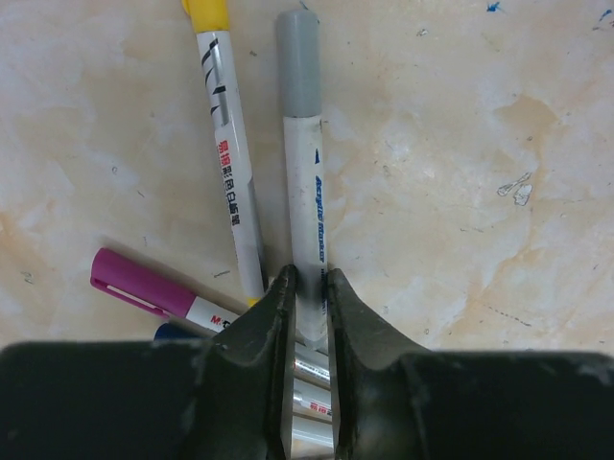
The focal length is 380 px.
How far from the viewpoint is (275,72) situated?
12.3 centimetres

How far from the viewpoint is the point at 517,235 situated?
0.469 feet

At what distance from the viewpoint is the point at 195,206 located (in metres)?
0.142

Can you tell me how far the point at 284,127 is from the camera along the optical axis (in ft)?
0.413

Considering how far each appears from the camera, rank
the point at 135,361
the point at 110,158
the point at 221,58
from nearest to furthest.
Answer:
1. the point at 135,361
2. the point at 221,58
3. the point at 110,158

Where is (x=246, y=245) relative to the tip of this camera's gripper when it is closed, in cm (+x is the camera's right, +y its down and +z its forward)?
(-2.5, -1.4, -1.2)

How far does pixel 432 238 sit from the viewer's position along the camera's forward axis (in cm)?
14.4

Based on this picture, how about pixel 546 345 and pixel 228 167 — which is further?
pixel 546 345

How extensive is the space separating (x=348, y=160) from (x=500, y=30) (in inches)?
2.44

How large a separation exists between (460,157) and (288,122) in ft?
0.202

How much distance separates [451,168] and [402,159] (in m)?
0.018

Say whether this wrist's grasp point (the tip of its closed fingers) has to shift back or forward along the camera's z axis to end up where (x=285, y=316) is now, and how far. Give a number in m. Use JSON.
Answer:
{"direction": "back", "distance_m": 0.051}

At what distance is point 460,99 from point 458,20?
0.078ft

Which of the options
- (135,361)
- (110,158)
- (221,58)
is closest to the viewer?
(135,361)

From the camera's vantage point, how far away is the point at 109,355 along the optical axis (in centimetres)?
3.4

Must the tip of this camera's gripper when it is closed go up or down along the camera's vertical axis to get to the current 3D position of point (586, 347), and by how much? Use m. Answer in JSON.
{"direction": "down", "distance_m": 0.032}

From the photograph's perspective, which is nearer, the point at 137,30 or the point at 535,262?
the point at 137,30

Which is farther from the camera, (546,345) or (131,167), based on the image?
(546,345)

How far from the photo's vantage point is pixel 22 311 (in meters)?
0.164

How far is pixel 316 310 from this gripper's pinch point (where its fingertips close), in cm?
1.3

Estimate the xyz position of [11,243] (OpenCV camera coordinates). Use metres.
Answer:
(-0.122, 0.005, 0.151)

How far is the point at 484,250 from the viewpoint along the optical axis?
146 millimetres

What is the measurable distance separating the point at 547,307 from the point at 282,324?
12.4 cm

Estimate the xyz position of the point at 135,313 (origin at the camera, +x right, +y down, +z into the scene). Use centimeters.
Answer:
(-7.7, 3.6, 16.2)

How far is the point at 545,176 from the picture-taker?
134 millimetres

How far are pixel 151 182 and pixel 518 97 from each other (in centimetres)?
13.2

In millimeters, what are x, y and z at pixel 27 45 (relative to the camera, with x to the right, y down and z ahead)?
(-93, -61, 122)
